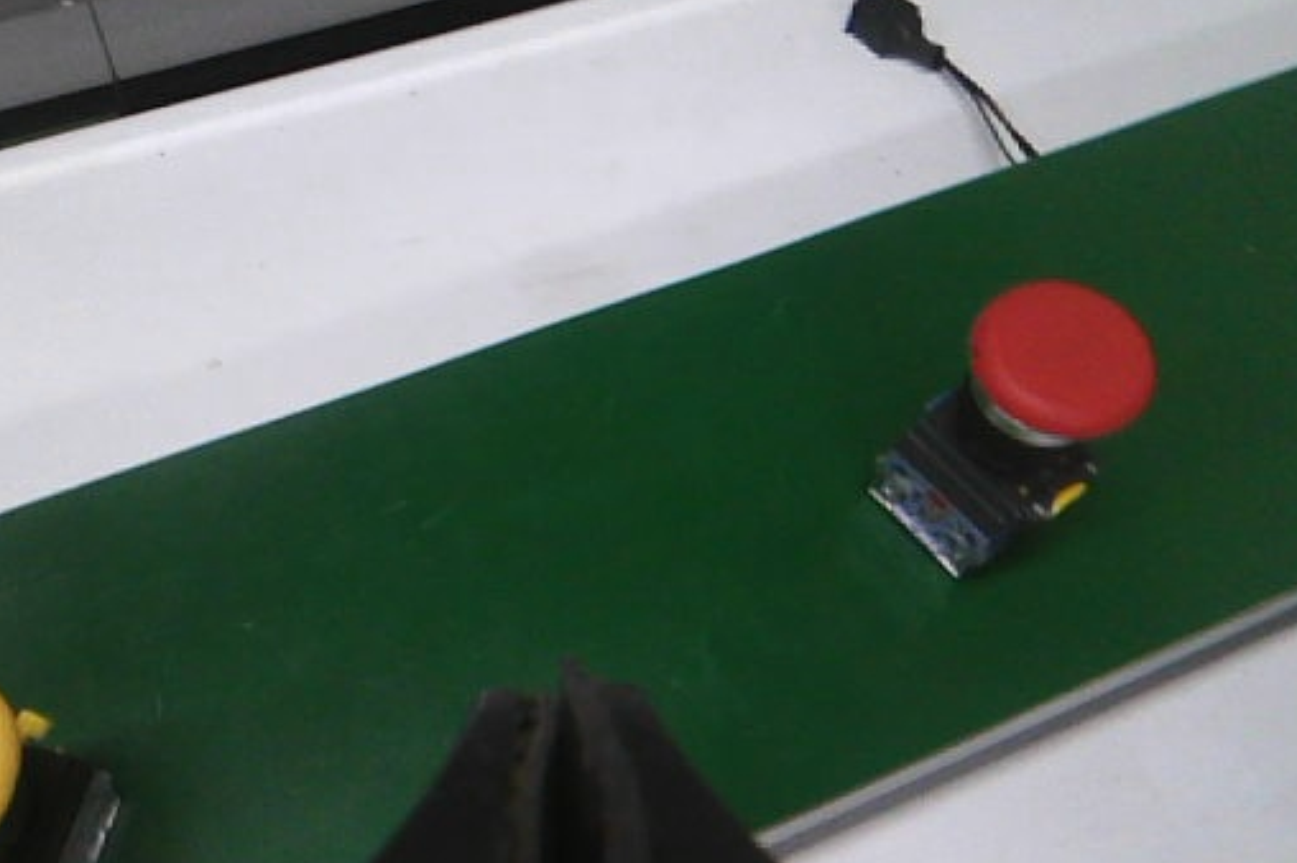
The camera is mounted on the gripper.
The red mushroom-capped push button lies at roughly 26.9 cm from the camera.
The width across the red mushroom-capped push button works out to 3.6 cm.
